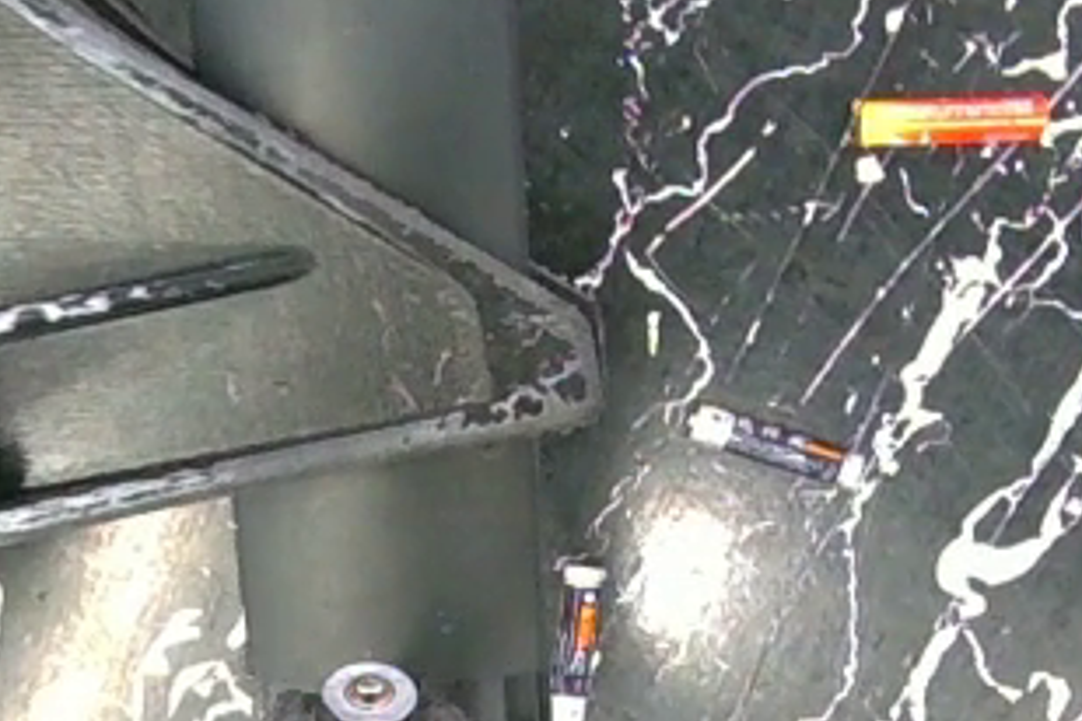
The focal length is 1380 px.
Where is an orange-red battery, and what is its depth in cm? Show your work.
Pixel: (1010, 117)
Edge pixels: (856, 120), (1048, 120)
Size in the image = 1048 - 856 = 192 px
True size ~ 4.5 cm
Distance = focal length * true size / size in the image = 1380 * 4.5 / 192 = 32.3 cm
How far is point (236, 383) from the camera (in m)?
0.16
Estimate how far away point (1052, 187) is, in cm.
33.1
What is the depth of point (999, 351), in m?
0.34
